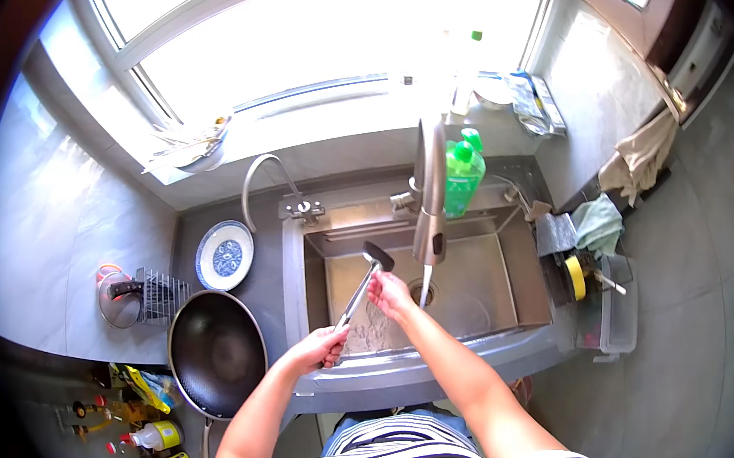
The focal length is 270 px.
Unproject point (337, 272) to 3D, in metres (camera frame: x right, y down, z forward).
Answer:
(-0.123, 0.177, 1.086)

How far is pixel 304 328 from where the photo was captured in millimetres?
610

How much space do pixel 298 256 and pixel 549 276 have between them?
0.67 meters

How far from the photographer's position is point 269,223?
2.392 feet

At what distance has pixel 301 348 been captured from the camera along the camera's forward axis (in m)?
0.42

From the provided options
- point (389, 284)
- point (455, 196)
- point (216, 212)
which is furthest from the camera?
point (216, 212)

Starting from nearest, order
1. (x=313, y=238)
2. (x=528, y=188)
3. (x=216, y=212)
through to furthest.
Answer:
(x=528, y=188), (x=313, y=238), (x=216, y=212)

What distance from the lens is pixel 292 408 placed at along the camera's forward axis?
0.52 metres

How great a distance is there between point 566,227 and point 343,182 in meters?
0.61

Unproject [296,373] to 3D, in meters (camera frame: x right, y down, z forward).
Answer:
(-0.124, 0.241, 0.391)

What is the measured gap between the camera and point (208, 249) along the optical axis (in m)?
0.69

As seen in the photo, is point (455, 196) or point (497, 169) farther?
point (497, 169)

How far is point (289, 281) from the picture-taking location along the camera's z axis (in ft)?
2.15

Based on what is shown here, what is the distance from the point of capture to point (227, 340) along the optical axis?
585mm

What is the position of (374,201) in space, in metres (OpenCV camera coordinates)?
(0.019, -0.073, 0.693)

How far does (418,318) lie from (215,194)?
66.9cm

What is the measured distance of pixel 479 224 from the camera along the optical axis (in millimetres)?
815

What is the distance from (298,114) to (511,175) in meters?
0.65

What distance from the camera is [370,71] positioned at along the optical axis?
617 mm

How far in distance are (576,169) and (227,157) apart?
2.969 feet

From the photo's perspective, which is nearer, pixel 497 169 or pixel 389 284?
pixel 389 284

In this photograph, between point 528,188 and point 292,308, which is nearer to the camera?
point 292,308

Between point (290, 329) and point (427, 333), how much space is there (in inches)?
14.39
